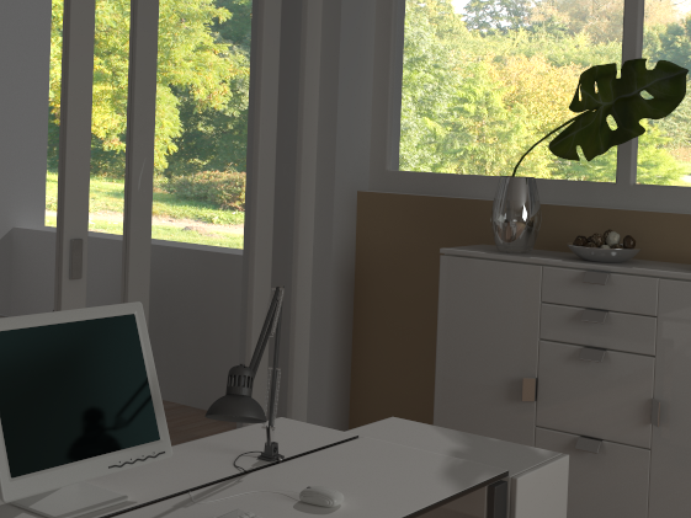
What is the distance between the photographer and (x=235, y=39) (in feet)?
15.9

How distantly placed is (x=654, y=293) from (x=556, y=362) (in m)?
0.53

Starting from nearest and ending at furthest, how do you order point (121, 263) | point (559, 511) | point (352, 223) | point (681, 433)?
point (559, 511), point (681, 433), point (121, 263), point (352, 223)

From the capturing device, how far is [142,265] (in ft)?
15.0

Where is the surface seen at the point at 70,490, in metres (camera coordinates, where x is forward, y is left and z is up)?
(2.61, 0.64, -0.54)

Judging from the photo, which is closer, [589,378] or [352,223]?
[589,378]

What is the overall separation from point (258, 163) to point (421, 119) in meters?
0.89

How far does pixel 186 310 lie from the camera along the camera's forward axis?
4.79 m

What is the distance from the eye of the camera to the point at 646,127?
15.2 feet

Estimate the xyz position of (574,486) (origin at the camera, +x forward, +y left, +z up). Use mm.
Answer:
(4439, -933, -923)

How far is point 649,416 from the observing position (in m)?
4.22

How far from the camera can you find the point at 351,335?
559 cm

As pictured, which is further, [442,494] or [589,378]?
[589,378]

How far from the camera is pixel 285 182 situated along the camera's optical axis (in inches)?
208

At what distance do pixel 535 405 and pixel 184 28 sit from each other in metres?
2.17

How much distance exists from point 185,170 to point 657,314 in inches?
81.0

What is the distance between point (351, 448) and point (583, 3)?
2.64 meters

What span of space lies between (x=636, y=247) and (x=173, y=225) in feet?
6.45

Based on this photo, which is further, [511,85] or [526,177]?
[511,85]

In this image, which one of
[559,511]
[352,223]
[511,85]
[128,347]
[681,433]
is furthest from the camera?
[352,223]

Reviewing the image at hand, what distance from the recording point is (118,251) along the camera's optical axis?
4462 millimetres

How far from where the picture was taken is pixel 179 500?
259 centimetres

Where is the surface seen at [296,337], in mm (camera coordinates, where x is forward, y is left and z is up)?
(5438, 241, -386)
